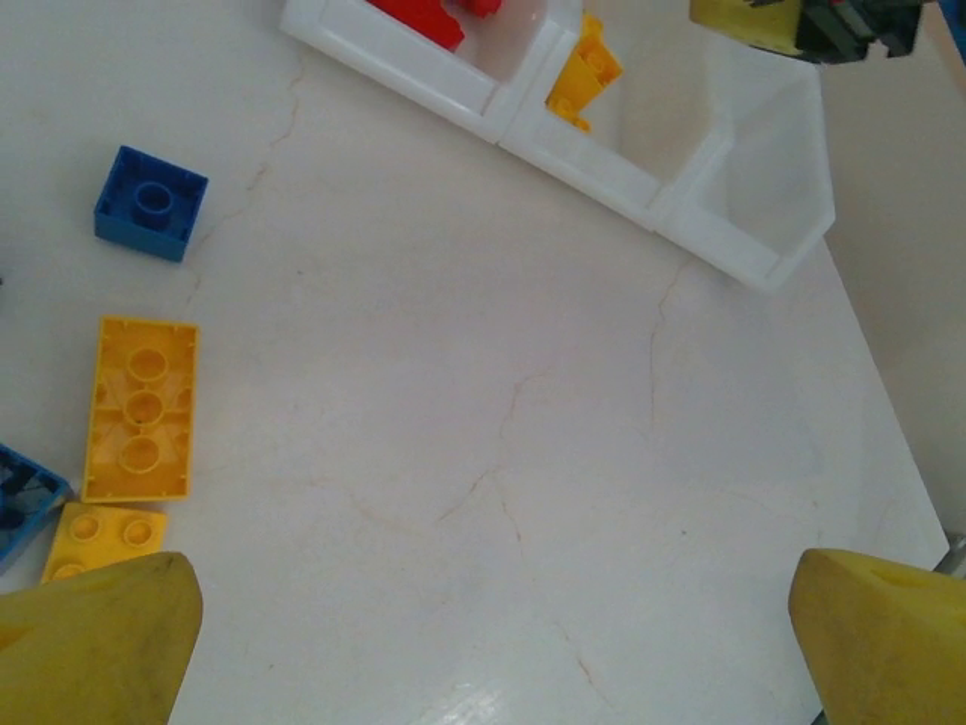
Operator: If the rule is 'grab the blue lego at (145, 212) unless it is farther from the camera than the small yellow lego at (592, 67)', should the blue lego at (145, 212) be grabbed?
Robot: yes
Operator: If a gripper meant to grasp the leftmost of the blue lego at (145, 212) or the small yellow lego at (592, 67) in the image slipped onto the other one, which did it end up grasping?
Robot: the small yellow lego
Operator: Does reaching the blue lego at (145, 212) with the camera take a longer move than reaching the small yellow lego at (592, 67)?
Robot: no
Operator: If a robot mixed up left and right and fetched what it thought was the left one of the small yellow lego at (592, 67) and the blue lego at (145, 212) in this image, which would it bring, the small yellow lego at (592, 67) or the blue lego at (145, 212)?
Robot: the small yellow lego
